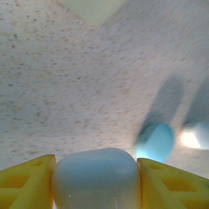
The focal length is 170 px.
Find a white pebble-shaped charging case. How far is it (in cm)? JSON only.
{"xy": [94, 178], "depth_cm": 7.2}
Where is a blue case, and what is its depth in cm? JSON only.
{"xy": [156, 141], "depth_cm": 20.8}
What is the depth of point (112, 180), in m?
0.072
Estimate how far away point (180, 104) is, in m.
0.275
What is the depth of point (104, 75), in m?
0.217
